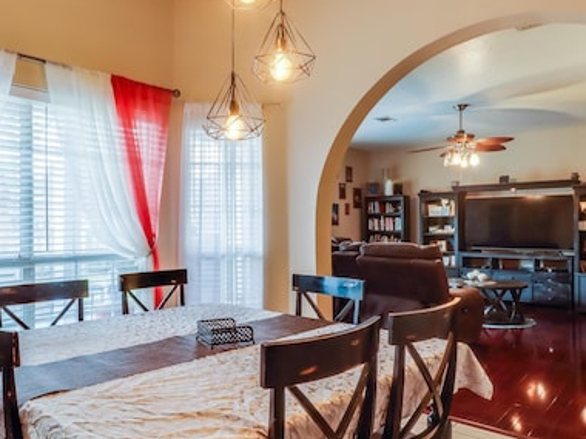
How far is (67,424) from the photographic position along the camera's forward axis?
3.64 ft

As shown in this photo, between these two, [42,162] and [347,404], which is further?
[42,162]

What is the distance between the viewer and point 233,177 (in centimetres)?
353

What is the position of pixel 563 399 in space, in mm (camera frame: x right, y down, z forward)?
(1882, 1281, 3548)

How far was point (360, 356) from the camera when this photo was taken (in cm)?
127

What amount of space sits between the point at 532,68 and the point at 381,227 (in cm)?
448

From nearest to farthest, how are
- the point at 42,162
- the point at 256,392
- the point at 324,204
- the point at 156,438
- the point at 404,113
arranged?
the point at 156,438, the point at 256,392, the point at 42,162, the point at 324,204, the point at 404,113

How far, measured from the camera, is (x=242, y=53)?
3617 mm

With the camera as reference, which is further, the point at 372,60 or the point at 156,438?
the point at 372,60

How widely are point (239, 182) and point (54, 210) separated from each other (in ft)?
4.39

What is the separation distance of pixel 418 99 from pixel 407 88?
54 cm

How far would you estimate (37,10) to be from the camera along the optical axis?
2.75 meters

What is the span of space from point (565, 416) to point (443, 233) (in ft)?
17.8

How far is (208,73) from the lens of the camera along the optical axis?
363cm

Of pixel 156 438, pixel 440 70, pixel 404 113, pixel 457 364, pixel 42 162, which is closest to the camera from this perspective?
pixel 156 438

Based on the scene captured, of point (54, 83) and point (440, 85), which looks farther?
point (440, 85)

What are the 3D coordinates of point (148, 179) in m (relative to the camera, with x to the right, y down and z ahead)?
(-1.04, -0.28, 3.25)

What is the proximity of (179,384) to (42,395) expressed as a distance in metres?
0.40

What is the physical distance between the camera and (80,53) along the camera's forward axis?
9.79 feet

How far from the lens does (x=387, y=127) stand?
7.20 m

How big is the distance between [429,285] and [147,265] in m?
2.61

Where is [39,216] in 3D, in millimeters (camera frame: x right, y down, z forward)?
(-1588, -20, 2751)

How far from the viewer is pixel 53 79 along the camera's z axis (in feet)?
9.02
